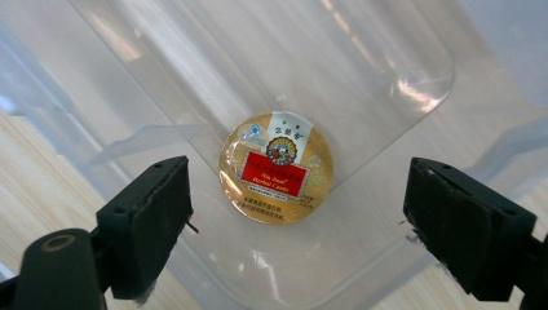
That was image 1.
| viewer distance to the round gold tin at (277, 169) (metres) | 0.169 |
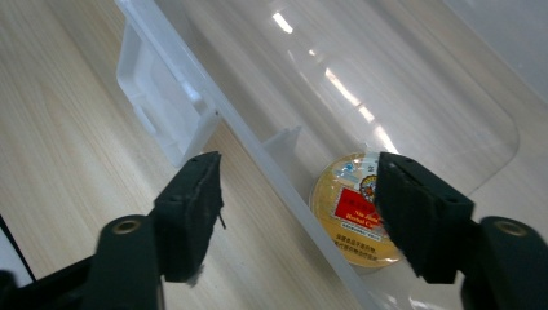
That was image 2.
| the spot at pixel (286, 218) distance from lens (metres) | 0.193 |
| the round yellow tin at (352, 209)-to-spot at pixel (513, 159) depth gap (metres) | 0.035 |
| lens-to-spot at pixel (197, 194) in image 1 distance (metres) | 0.197 |
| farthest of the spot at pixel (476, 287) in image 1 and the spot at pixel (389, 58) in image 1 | spot at pixel (389, 58) in image 1 |
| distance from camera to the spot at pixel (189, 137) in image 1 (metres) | 0.193 |
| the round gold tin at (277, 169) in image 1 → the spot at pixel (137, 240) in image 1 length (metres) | 0.110 |
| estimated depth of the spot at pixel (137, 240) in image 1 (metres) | 0.065 |
